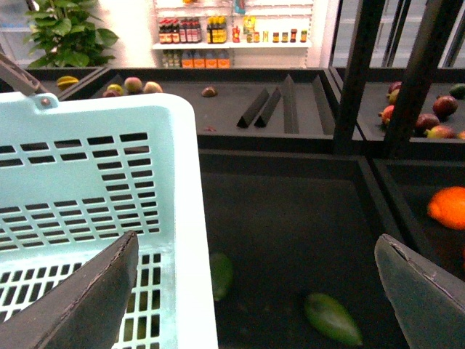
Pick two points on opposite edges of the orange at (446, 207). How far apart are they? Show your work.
Actual size: about 9.7 cm
Opposite edges: (446, 187), (446, 227)
Size in the image = 227 - 187 = 40 px
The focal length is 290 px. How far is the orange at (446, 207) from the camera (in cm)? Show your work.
Depth = focal length * actual size / size in the image = 290 * 9.7 / 40 = 70.3 cm
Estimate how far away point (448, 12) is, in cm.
59.2
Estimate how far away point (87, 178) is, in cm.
30.2
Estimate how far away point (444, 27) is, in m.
0.607
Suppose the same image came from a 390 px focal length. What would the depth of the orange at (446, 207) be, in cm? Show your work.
Depth = focal length * actual size / size in the image = 390 * 9.7 / 40 = 94.6 cm
